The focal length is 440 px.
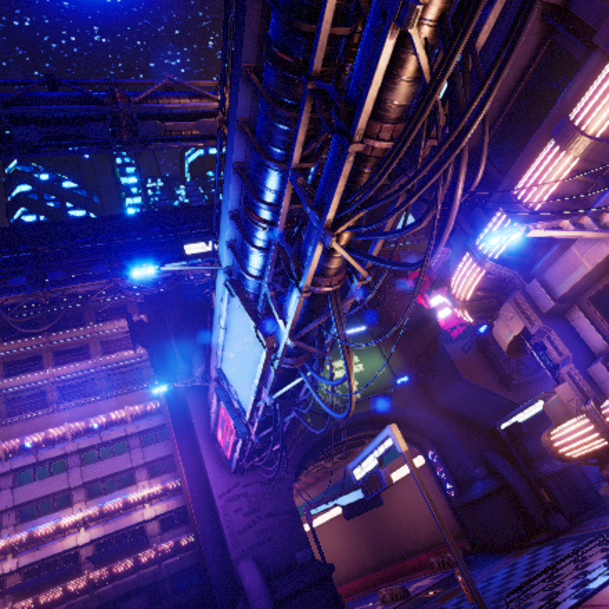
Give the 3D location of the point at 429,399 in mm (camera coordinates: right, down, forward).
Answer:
(9967, 7529, 34612)

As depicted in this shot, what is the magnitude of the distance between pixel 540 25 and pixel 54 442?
148 ft

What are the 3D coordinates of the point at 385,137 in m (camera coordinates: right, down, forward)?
(1.67, -3.40, 9.02)

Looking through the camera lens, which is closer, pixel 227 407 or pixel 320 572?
pixel 227 407

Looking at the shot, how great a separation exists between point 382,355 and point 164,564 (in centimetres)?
2460

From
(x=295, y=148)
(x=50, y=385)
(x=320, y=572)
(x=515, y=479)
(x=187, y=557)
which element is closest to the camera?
(x=295, y=148)

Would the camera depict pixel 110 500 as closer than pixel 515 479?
No

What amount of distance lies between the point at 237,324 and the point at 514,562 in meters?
22.3

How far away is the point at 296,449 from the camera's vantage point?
3039 centimetres

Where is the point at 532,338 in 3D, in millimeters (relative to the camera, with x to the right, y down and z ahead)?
(5978, 897, 11361)

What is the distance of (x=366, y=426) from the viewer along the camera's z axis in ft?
115

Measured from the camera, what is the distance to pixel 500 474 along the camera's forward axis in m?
31.4

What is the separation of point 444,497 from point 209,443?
19746mm

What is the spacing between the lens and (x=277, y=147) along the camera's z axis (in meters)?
11.7

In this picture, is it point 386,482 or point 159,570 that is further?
point 159,570

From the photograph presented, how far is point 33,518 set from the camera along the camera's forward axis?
36.9m

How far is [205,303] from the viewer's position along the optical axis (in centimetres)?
3300

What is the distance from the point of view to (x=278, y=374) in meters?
18.1

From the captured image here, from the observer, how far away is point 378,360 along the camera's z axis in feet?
115

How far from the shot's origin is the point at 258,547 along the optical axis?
2657cm

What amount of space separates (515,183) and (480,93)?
4400mm

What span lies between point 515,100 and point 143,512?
40.1 metres

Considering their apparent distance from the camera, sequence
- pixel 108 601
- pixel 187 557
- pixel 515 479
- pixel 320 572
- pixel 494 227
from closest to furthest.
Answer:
pixel 494 227 → pixel 320 572 → pixel 515 479 → pixel 108 601 → pixel 187 557
